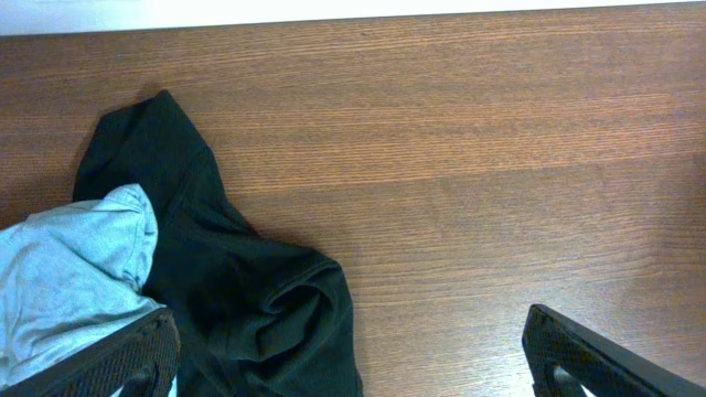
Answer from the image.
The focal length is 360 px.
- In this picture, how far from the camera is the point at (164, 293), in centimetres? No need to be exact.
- Roughly 26 cm from the viewpoint.
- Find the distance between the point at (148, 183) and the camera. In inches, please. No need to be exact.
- The depth is 11 in.
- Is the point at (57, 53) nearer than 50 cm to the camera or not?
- yes
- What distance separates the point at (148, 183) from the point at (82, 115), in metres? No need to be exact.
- Somewhere around 0.09 m.
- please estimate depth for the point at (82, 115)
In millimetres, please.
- Approximately 295 mm.
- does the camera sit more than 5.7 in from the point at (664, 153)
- yes
